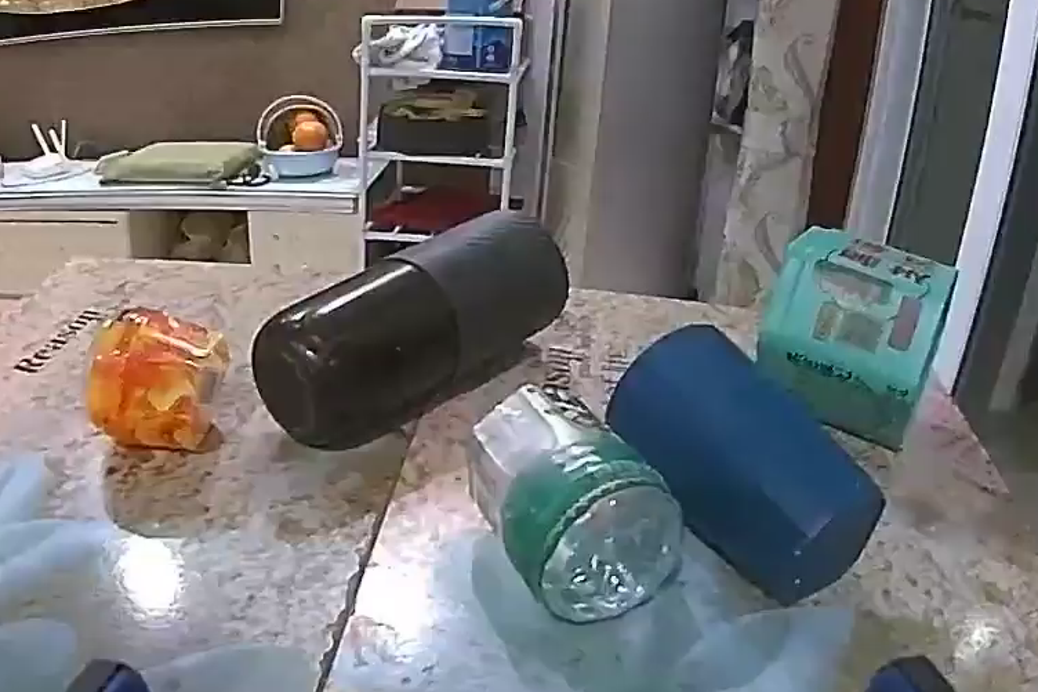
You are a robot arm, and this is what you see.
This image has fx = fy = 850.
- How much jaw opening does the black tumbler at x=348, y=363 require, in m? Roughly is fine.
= 0.08
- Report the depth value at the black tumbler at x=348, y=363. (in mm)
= 381
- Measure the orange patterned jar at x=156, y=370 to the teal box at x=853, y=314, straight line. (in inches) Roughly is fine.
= 13
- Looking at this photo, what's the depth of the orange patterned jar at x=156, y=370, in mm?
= 365
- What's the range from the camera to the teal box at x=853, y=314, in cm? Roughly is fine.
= 41
